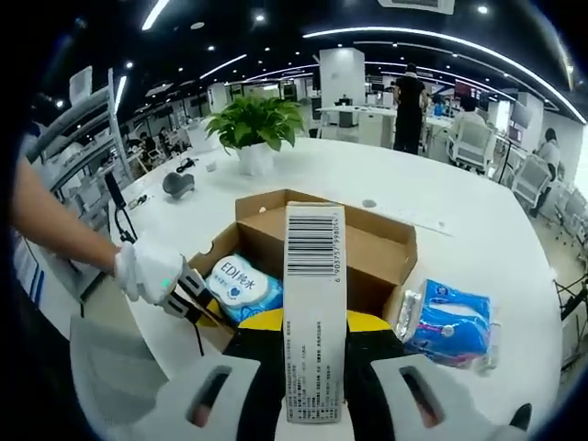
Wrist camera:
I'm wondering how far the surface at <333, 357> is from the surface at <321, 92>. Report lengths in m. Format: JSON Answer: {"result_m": 5.878}
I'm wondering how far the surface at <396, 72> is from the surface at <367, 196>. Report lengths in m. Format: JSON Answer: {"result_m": 5.819}
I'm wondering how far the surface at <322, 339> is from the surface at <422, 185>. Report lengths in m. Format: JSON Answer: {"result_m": 0.673}
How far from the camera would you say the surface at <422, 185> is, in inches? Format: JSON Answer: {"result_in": 23.2}
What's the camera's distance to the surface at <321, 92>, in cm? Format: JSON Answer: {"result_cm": 454.5}
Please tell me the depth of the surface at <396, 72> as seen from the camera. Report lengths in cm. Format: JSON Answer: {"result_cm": 379.4}
